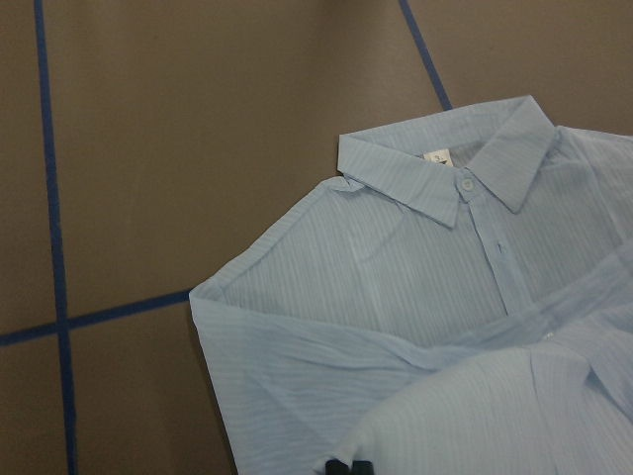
Question: Can you tell how far the surface at [547, 150] is from the camera?
1) 413.2 centimetres
2) 45.8 centimetres
3) 198.5 centimetres
4) 95.4 centimetres
Answer: 2) 45.8 centimetres

Question: Which object, the surface at [238, 336] or the surface at [525, 368], has more distance to the camera?
1) the surface at [238, 336]
2) the surface at [525, 368]
Answer: 1) the surface at [238, 336]

Question: Estimate how far from the lens the surface at [322, 139] is.
1) 124.7 centimetres
2) 75.6 centimetres
3) 45.8 centimetres
4) 27.8 centimetres
Answer: 3) 45.8 centimetres

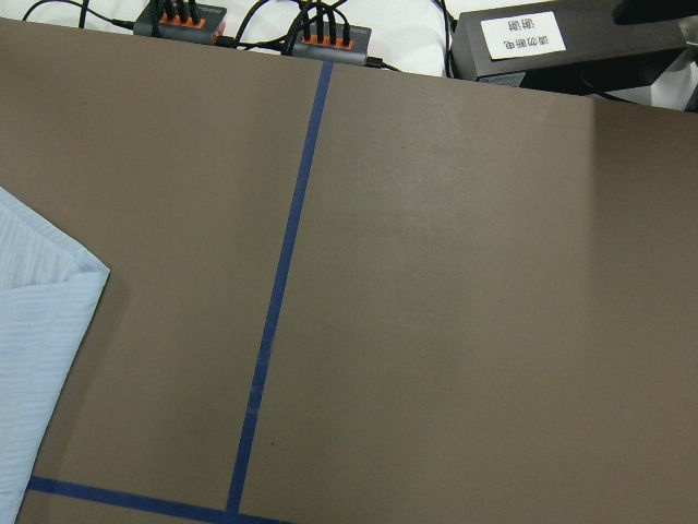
Question: Can you tell how far the surface at [598, 447] is from the camera?
1) 4.6 centimetres
2) 9.4 centimetres
3) 39.1 centimetres
4) 19.1 centimetres
Answer: 3) 39.1 centimetres

Question: Estimate how far from the lens the surface at [424, 263] is.
1) 18.8 centimetres
2) 43.0 centimetres
3) 28.4 centimetres
4) 65.0 centimetres
Answer: 2) 43.0 centimetres

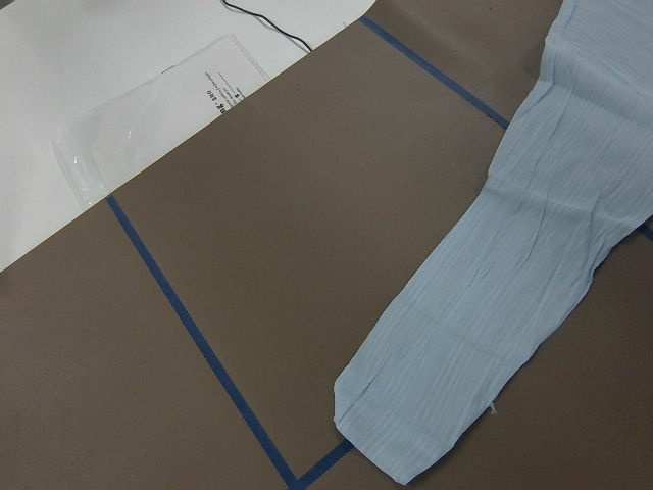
Question: Can you tell how far the surface at [312, 173] is from the camera?
1) 54.3 centimetres
2) 107.4 centimetres
3) 419.3 centimetres
4) 212.2 centimetres
Answer: 1) 54.3 centimetres

Question: Estimate how far from the lens the surface at [169, 370] is.
1) 87.4 centimetres
2) 47.3 centimetres
3) 25.6 centimetres
Answer: 2) 47.3 centimetres

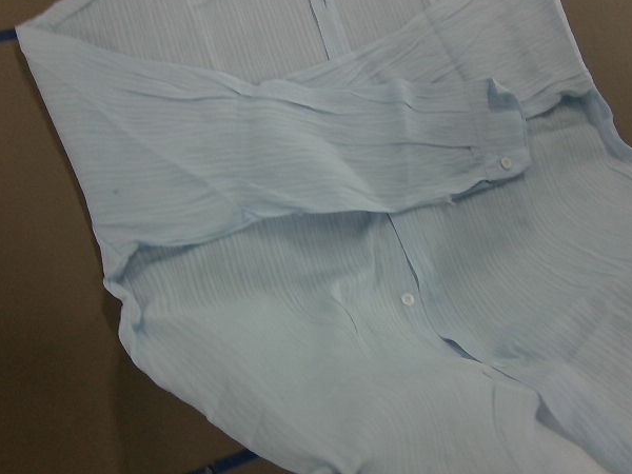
Question: Can you tell how far the surface at [451, 322] is from the camera?
1) 21.4 centimetres
2) 39.5 centimetres
Answer: 2) 39.5 centimetres

Question: Estimate how far from the lens the surface at [311, 222] is.
1) 38.8 centimetres
2) 22.4 centimetres
Answer: 1) 38.8 centimetres

